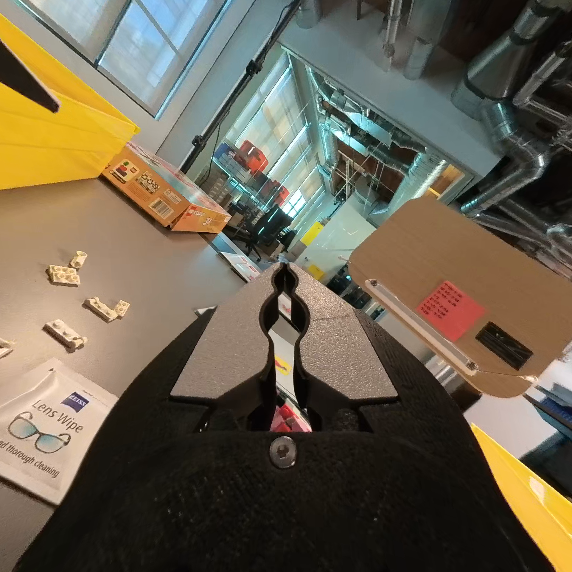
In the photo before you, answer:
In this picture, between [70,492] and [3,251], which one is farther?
[3,251]

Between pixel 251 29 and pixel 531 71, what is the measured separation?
284.8 cm

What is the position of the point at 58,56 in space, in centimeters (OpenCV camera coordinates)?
(-188.9, -190.7, 199.1)

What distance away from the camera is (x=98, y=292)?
197mm

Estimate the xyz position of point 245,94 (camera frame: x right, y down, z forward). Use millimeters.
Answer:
(-528, -2518, 3162)

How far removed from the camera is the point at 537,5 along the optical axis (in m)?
1.497

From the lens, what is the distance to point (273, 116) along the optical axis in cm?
445.5

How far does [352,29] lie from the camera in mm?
2643

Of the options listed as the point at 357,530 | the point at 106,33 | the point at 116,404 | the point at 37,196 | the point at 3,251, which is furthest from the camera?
the point at 106,33

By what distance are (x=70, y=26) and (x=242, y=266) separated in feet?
9.849

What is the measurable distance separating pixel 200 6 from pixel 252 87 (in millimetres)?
850

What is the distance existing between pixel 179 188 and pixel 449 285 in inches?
20.12

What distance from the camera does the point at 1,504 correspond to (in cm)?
8.7

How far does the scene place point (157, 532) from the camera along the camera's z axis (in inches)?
1.58

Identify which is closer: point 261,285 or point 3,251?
point 261,285

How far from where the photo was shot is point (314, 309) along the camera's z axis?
0.314 ft

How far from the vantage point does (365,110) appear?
10.602 feet

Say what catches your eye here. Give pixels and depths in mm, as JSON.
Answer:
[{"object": "orange cardboard box", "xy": [164, 192], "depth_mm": 393}]
